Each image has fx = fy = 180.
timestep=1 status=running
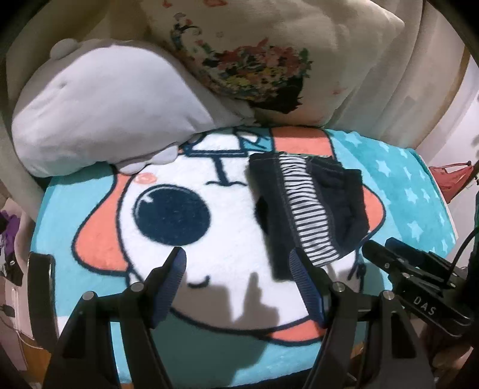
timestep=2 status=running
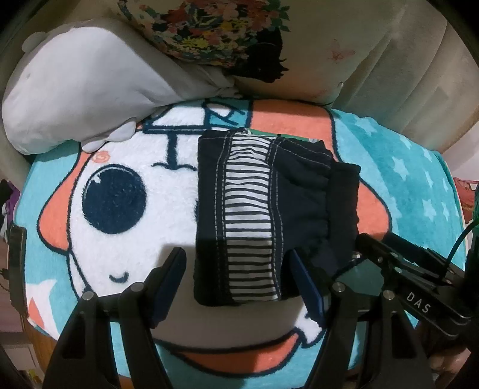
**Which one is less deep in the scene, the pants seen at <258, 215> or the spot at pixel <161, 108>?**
The pants seen at <258, 215>.

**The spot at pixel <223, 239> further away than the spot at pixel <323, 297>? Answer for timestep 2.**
Yes.

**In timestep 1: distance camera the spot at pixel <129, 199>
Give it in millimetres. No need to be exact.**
221 millimetres.

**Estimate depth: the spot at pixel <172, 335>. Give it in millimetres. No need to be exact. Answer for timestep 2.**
130 millimetres.

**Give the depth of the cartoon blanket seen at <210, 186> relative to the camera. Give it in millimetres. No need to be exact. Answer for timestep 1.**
248 millimetres.

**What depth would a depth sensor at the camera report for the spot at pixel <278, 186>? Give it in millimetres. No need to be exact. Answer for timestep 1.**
205 millimetres.

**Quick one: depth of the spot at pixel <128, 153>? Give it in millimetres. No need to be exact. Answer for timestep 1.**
222 millimetres.

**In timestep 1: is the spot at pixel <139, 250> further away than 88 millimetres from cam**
Yes.

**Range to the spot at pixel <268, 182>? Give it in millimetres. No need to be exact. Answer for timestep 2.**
141 millimetres.

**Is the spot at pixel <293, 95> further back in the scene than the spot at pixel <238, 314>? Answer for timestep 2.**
Yes.

